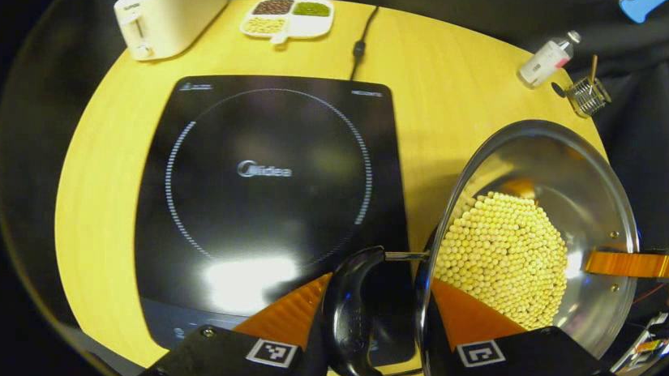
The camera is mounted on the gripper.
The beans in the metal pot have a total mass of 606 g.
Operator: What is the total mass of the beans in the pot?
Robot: The beans have a total mass of 606 g.
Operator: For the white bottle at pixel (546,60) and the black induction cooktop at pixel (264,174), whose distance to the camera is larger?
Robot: The farther one is the white bottle.
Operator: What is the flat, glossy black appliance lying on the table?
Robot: An induction cooktop
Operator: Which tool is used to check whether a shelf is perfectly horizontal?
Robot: A spirit level
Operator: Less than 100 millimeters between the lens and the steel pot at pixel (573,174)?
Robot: no
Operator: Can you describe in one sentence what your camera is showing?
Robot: A gripper with orange fingers is at the black handle of a metal pot holding pale yellow beans, beside a black induction cooktop on a light wooden table.
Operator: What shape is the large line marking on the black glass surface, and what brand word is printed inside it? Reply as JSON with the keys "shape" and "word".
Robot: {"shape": "circle", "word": "Midea"}
